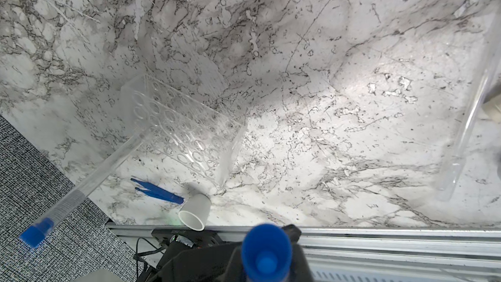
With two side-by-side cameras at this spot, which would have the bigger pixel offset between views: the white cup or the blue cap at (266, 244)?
the blue cap
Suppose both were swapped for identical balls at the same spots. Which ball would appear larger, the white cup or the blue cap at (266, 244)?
the blue cap
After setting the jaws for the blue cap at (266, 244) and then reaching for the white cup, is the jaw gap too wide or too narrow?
too narrow
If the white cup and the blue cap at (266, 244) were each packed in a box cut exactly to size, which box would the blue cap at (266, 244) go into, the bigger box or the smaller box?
the smaller box
